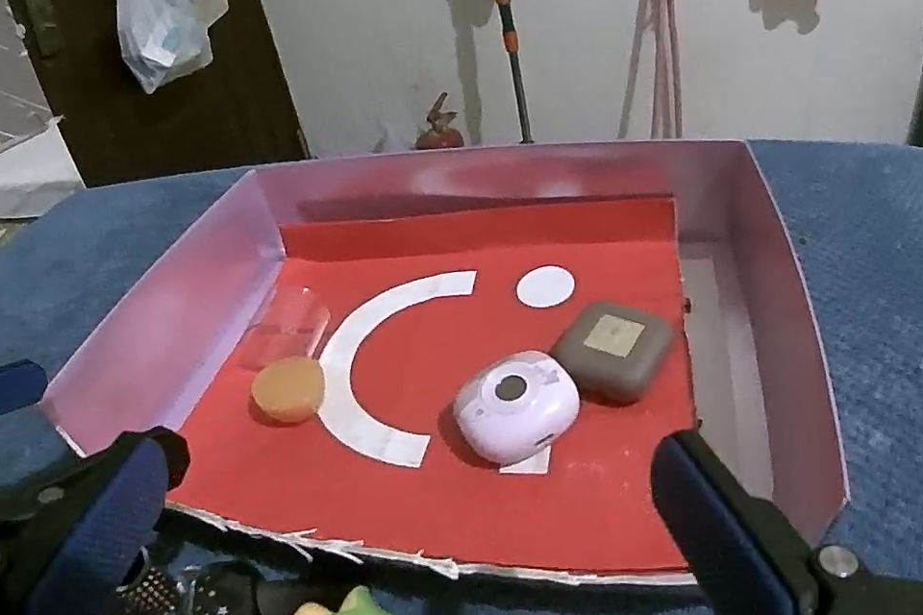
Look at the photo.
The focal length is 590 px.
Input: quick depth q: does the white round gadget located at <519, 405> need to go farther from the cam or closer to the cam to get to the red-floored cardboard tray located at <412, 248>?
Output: farther
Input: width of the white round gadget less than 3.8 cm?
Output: nope
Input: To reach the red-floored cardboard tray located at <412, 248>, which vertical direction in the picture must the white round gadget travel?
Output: up
